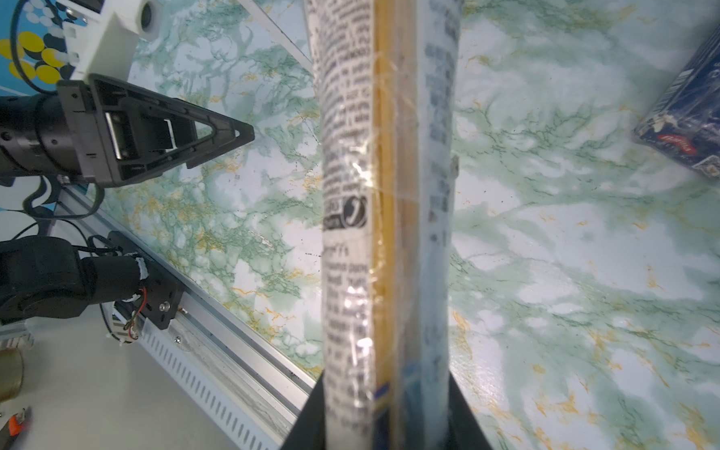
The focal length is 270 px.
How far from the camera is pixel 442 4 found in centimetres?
6.0

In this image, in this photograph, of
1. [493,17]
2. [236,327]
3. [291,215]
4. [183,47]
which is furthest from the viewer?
[183,47]

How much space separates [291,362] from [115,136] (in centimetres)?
26.7

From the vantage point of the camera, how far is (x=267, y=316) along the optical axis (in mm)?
354

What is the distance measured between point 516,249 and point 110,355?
2.065 ft

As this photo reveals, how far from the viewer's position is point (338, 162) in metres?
0.062

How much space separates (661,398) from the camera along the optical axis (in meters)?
0.190

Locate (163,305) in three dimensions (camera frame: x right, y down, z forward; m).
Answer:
(-0.280, 0.108, 0.416)

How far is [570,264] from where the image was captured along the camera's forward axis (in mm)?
219

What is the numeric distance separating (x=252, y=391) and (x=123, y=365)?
268 mm

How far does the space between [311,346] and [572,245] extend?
283mm

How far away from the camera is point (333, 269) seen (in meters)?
0.063

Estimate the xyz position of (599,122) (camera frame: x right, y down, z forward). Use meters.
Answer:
(0.205, -0.083, 0.215)

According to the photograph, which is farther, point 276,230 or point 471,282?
point 276,230

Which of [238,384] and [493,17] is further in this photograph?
[238,384]

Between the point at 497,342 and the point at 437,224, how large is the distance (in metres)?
0.231

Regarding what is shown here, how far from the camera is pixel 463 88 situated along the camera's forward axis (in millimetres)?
265

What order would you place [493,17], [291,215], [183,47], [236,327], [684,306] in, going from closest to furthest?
[684,306], [493,17], [291,215], [236,327], [183,47]

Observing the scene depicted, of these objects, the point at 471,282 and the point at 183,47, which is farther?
the point at 183,47

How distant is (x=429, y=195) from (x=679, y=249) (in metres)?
0.264

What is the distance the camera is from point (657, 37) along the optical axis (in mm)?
200

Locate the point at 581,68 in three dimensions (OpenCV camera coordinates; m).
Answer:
(0.196, -0.131, 0.222)

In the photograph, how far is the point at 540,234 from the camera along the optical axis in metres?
0.230
